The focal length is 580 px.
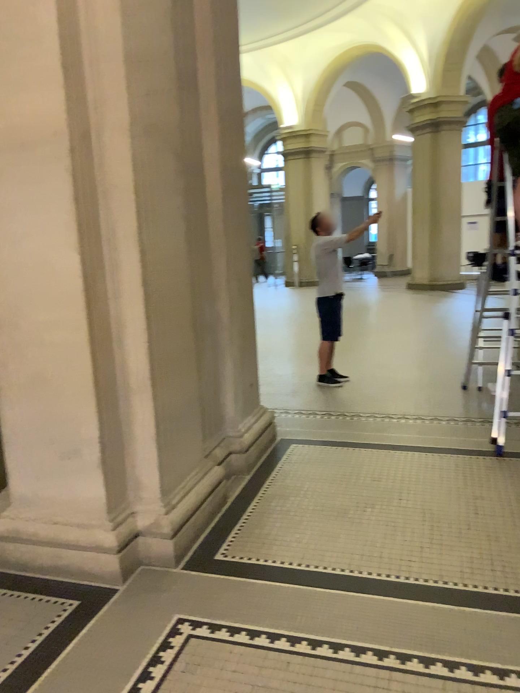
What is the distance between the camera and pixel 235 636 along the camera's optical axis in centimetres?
220

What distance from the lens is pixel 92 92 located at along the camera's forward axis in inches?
97.7

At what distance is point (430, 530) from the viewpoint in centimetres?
289

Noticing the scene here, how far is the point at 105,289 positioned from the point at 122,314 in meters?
0.13

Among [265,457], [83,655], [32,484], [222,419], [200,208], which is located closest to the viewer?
[83,655]

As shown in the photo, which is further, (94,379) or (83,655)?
(94,379)

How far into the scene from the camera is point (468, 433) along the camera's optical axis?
166 inches

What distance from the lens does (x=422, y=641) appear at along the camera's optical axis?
2123 mm

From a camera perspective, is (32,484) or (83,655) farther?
(32,484)

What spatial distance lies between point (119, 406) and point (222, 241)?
1398mm

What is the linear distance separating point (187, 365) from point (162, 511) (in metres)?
0.75

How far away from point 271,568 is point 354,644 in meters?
0.60

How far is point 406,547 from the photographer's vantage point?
2.75 metres

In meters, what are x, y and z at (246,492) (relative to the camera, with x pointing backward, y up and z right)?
(-3.44, -0.89, -0.09)

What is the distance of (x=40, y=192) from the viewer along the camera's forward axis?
2.44m

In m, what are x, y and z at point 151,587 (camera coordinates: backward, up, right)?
(-2.54, -1.07, -0.48)

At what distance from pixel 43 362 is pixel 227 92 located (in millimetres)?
2136

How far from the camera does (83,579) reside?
2605mm

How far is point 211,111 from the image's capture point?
348 centimetres

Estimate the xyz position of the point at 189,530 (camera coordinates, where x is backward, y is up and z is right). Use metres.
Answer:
(-2.94, -0.95, -0.37)

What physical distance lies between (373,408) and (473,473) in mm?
1384

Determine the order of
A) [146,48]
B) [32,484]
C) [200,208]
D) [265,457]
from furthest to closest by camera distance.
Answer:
1. [265,457]
2. [200,208]
3. [32,484]
4. [146,48]

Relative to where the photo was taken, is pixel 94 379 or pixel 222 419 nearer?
pixel 94 379
